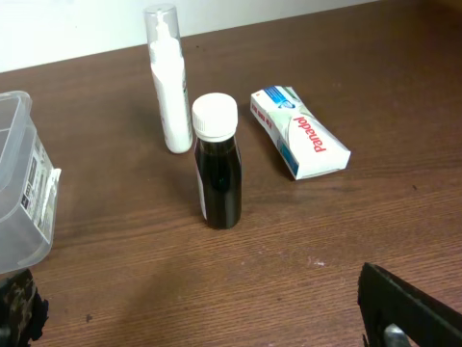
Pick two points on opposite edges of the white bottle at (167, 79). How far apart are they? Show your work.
Physical size: about 2.8 cm
Edge pixels: (154, 81), (184, 77)
Size in the image = sqrt((184 - 154)^2 + (81 - 77)^2) = 30 px
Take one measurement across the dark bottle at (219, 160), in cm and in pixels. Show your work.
Physical size: about 3.1 cm
Edge pixels: (196, 162), (239, 159)
Size in the image = sqrt((239 - 196)^2 + (162 - 159)^2) = 43 px
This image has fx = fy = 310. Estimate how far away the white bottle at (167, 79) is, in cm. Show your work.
Depth = focal length * physical size / size in the image = 310 * 2.8 / 30 = 28.9 cm
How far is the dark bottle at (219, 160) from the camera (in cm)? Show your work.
Depth = focal length * physical size / size in the image = 310 * 3.1 / 43 = 22.3 cm
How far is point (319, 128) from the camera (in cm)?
30.0
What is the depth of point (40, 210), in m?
0.260
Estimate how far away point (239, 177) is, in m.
0.237
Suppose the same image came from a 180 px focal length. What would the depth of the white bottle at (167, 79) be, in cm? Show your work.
Depth = focal length * physical size / size in the image = 180 * 2.8 / 30 = 16.8 cm
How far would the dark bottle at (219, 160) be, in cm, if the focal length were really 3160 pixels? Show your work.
Depth = focal length * physical size / size in the image = 3160 * 3.1 / 43 = 227.8 cm
